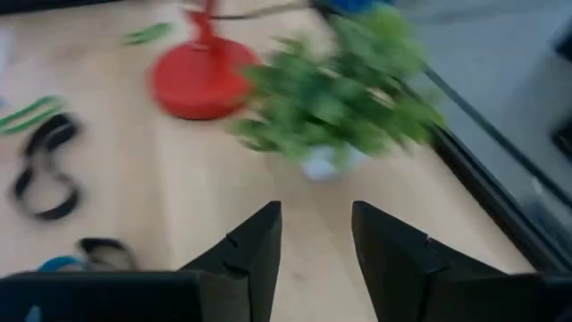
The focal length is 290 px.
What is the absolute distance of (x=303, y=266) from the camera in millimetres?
249

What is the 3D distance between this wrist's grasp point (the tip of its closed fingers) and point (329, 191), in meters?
0.188

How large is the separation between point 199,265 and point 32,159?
0.360 m

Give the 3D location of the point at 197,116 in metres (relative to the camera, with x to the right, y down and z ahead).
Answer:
(-0.106, -0.054, 0.343)

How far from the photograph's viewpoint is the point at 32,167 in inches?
11.94

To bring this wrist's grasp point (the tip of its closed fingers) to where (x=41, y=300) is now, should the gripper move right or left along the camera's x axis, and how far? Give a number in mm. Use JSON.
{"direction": "left", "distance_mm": 41}

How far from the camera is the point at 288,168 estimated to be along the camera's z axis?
31.1cm

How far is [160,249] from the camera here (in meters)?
0.256

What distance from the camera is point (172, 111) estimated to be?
0.347 meters

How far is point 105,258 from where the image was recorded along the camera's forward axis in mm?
249

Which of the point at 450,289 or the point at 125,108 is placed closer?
the point at 450,289

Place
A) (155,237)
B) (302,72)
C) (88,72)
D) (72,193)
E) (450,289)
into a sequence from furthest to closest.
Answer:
(88,72) > (72,193) > (155,237) > (302,72) > (450,289)

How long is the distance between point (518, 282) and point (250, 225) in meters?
0.060

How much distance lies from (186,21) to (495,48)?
2.211m

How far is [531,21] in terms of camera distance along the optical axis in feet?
7.061

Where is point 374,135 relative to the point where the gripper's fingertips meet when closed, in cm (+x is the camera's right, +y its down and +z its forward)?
(4.9, -3.7, 8.8)

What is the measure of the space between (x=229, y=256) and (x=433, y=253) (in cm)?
4.6

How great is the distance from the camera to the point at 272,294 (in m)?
0.086

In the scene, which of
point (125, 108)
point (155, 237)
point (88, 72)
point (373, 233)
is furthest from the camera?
point (88, 72)

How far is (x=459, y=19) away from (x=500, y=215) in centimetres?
247.1

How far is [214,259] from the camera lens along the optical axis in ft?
0.206

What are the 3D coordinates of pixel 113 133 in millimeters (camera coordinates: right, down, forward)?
(-203, -34, 336)

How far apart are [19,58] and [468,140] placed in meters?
1.670

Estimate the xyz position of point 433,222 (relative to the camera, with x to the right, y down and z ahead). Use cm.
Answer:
(14.0, 5.7, 27.6)

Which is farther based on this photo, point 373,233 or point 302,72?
point 302,72

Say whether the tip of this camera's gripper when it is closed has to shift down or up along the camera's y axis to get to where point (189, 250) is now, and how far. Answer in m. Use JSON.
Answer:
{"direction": "down", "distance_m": 0.060}

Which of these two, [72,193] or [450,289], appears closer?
[450,289]
